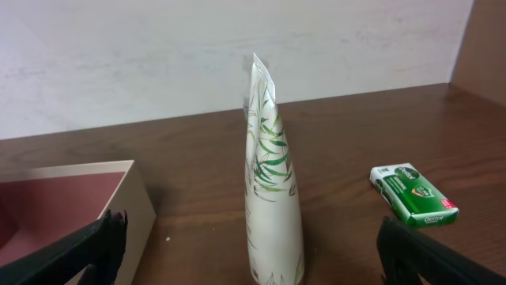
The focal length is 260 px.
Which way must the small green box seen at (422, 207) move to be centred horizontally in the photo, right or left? left
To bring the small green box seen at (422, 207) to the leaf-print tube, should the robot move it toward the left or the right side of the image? left
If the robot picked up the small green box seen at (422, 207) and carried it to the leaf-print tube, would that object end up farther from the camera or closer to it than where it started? closer
